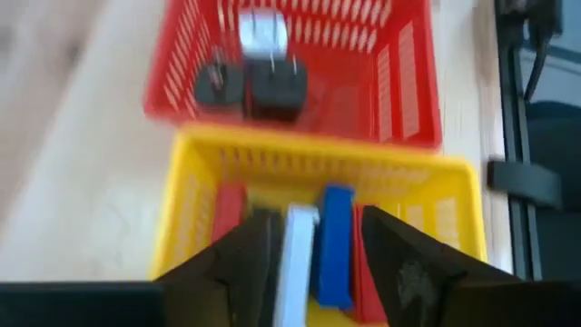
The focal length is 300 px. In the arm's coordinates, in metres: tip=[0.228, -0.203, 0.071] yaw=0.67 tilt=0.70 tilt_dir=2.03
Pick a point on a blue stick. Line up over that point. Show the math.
Blue stick: pixel (335, 247)
Where the gripper would land: (286, 239)
Error right in the image: about 0.019 m
Error up in the image: about -0.009 m
Image right, in the arm's axes = (cos(yaw), sin(yaw)) = (cos(0.67), sin(0.67)) = (0.784, 0.621)
Image up, in the arm's axes = (-sin(yaw), cos(yaw)) = (-0.621, 0.784)
Move = error right * image right + error up * image up = 0.019 * (0.784, 0.621) + (-0.009) * (-0.621, 0.784) = (0.020, 0.005) m
Goal = tip + move = (0.228, -0.203) + (0.020, 0.005) = (0.248, -0.198) m
Distance to move = sqrt(0.020^2 + 0.005^2) = 0.021 m
Lined up before the move (within 0.02 m)? 0.021 >= 0.02, so no
